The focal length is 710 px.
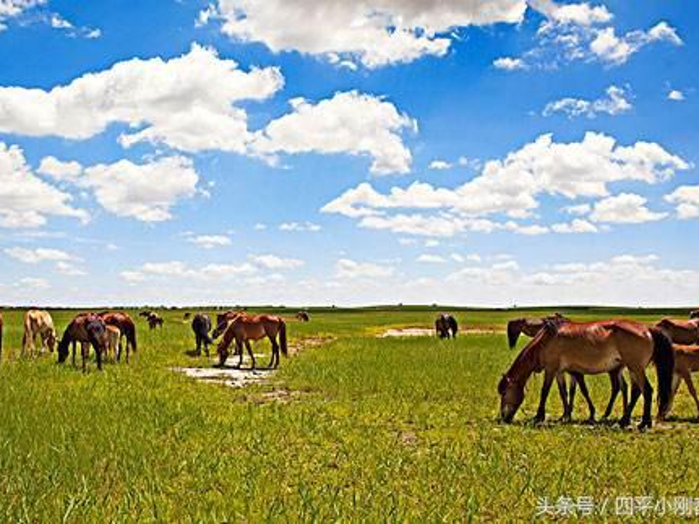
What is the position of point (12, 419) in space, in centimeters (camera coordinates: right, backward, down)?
(-537, -1099, 251)

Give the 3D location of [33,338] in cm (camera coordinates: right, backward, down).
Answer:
(-1238, -2709, 299)

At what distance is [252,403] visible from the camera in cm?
1562

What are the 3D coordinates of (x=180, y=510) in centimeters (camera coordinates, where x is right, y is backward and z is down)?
(-176, -729, 259)

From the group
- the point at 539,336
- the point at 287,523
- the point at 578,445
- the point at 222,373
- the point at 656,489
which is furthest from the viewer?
the point at 222,373

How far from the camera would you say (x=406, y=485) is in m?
8.56

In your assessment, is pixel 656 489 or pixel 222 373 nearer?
pixel 656 489

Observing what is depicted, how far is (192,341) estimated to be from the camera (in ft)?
119

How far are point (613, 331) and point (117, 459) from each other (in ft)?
31.0

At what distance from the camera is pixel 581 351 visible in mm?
13944

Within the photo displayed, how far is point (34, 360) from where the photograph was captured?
23.5m

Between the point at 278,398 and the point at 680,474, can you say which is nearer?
the point at 680,474

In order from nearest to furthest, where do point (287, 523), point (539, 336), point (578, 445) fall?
point (287, 523), point (578, 445), point (539, 336)

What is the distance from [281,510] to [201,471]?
1.85m

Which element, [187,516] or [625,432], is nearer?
[187,516]

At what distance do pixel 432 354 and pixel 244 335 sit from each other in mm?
7905

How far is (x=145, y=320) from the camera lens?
76.4 meters

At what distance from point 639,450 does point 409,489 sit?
450 cm

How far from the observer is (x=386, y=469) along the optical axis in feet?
30.3

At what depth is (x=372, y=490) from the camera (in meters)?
8.21

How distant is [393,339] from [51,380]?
2547 cm

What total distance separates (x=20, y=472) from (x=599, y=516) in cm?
648

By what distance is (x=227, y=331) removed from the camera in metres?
25.8
